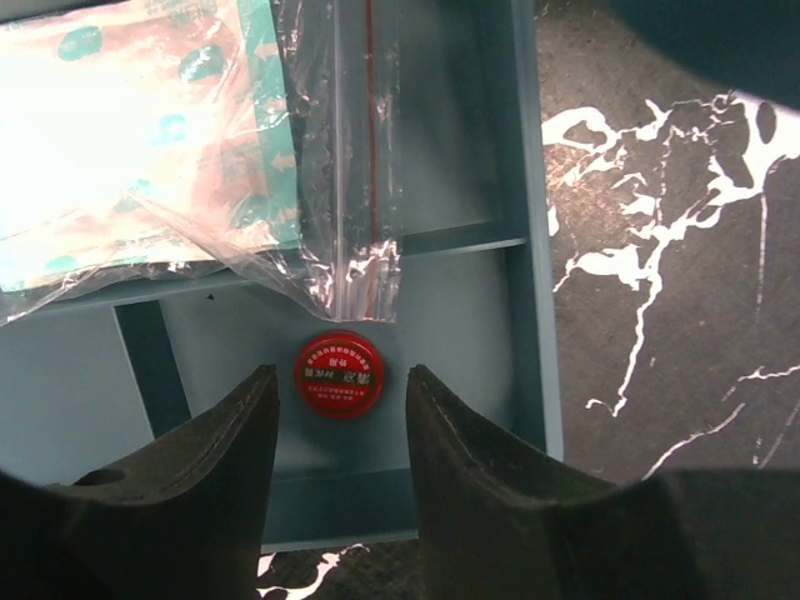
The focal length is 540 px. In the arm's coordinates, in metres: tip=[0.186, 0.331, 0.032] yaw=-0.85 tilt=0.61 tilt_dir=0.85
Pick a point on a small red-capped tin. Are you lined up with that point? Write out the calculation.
Small red-capped tin: pixel (340, 375)
Going straight down, the gripper lands at: (342, 364)
Error right in the picture ≈ 0.000 m
Error up in the picture ≈ -0.004 m
Picture right, in the arm's axes = (cos(yaw), sin(yaw)) = (cos(-0.85), sin(-0.85)) = (0.660, -0.751)
Picture up, in the arm's axes = (-sin(yaw), cos(yaw)) = (0.751, 0.660)
Move = error right × picture right + error up × picture up = 0.000 × (0.660, -0.751) + (-0.004) × (0.751, 0.660) = (-0.003, -0.003) m
New position = tip + move = (0.186, 0.331) + (-0.003, -0.003) = (0.183, 0.328) m
Distance to move = √((-0.003)² + (-0.003)²) = 0.004 m
Lined up (within 0.02 m)? 0.004 < 0.02, so yes
